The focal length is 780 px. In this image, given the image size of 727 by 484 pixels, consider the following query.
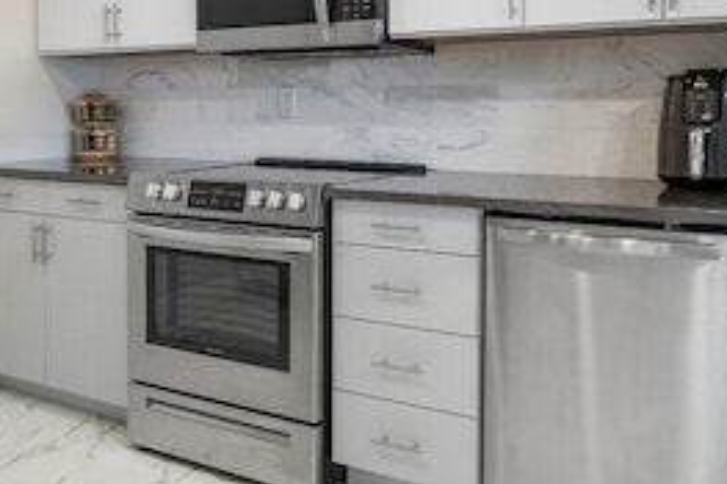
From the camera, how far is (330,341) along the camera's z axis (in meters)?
2.52

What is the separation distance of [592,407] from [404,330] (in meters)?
0.60

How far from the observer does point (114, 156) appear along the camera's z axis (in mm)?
3746

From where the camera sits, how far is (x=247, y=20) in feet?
9.59

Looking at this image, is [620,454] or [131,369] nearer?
[620,454]

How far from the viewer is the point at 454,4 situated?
2.51 meters

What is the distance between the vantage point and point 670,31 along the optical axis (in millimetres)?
2399

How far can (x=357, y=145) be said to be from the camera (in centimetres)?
318

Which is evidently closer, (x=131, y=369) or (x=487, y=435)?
(x=487, y=435)

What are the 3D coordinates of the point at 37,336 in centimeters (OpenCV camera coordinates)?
(-130, 36, 335)

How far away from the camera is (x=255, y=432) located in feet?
8.67

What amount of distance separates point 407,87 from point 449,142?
0.95ft

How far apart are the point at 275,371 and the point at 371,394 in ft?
1.11

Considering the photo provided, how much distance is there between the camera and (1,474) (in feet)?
9.21

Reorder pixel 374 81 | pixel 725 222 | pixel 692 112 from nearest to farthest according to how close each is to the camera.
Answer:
pixel 725 222 → pixel 692 112 → pixel 374 81

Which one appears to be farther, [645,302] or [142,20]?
[142,20]

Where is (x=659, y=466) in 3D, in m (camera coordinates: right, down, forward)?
(0.75, 0.56, 1.97)

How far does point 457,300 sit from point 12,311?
6.78 ft

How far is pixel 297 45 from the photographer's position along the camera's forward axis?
110 inches

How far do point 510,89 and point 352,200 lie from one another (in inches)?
31.8

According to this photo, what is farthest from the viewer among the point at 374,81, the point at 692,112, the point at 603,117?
the point at 374,81

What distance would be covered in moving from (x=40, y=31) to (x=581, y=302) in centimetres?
289

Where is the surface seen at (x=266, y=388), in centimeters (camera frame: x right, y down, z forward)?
(-30, 46, 261)
